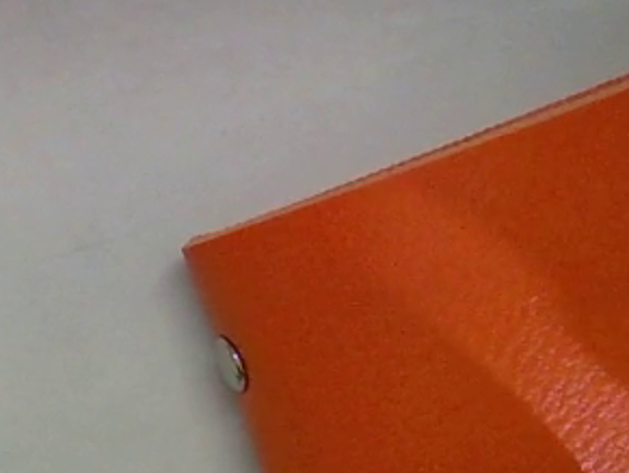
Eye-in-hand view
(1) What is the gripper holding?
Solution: No gripper is visible
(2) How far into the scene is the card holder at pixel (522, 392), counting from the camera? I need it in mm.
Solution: 94 millimetres
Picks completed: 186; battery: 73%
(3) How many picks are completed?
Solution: 186 picks are completed.
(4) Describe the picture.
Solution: A close-up shows the corner of an orange, leather-like item with a shiny metal stud on its edge, lying on a plain pale surface.
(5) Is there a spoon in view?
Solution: No, there isn't.
